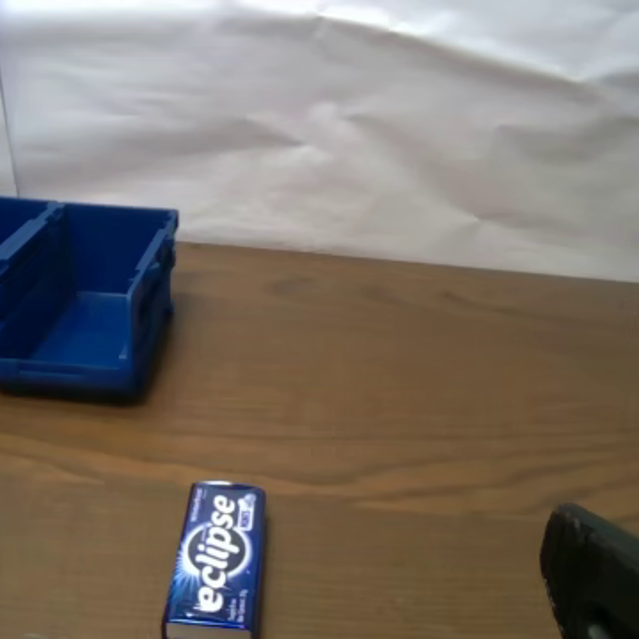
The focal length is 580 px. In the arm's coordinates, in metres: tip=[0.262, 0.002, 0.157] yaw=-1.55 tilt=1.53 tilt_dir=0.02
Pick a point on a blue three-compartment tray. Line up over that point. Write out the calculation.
Blue three-compartment tray: pixel (29, 260)
Where the gripper would land: below the image
Gap right in the image ≈ -0.169 m
Gap up in the image ≈ 0.300 m
Image right, in the arm's axes = (cos(yaw), sin(yaw)) = (cos(-1.55), sin(-1.55)) = (0.021, -1.000)
Image up, in the arm's axes = (-sin(yaw), cos(yaw)) = (1.000, 0.021)
Move = gap right * image right + gap up * image up = -0.169 * (0.021, -1.000) + 0.300 * (1.000, 0.021) = (0.296, 0.175) m
Target = tip + move = (0.262, 0.002) + (0.296, 0.175) = (0.558, 0.177) m
Distance to move = sqrt(0.296^2 + 0.175^2) = 0.344 m
Already lined up (within 0.02 m)? 0.344 >= 0.02, so no
